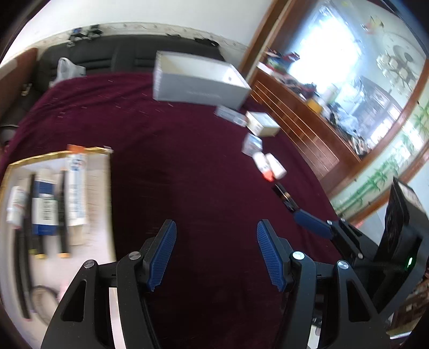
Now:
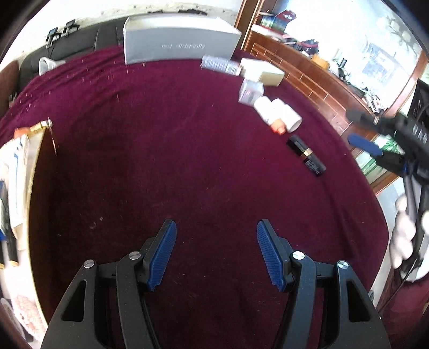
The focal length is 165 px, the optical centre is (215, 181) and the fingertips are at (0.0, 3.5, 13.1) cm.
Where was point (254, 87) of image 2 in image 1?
[254, 142]
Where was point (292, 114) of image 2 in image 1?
[279, 167]
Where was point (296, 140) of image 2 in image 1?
[280, 186]
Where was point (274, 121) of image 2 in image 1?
[266, 171]
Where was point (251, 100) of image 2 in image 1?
[251, 152]
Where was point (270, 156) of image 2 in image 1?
[260, 197]
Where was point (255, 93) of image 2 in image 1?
[254, 148]
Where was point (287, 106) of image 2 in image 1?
[276, 161]
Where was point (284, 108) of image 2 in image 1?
[274, 161]
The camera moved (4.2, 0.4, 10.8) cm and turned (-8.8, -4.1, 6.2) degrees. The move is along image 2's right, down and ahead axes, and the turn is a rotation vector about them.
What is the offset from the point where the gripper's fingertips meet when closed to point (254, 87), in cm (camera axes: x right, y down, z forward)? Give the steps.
In image 1: (254, 142)
Lens distortion: too large to triangulate
Depth: about 25.0 cm
Right of the camera: about 6.9 cm
Down from the camera: about -16.6 cm
Offset = (right, down, depth) - fingertips = (6.9, -16.6, 25.0) - (0.0, 3.5, 13.1) = (6.9, -20.1, 11.9) cm
Between the fingers? no
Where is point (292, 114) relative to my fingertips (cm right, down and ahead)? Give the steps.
In image 1: (279, 167)
Lens distortion: too large to triangulate
Depth: about 23.7 cm
Right of the camera: about 13.0 cm
Down from the camera: about -11.2 cm
Offset = (right, down, depth) - fingertips = (13.0, -11.2, 23.7) - (0.0, 3.5, 13.1) = (13.0, -14.7, 10.6) cm
Between the fingers? no
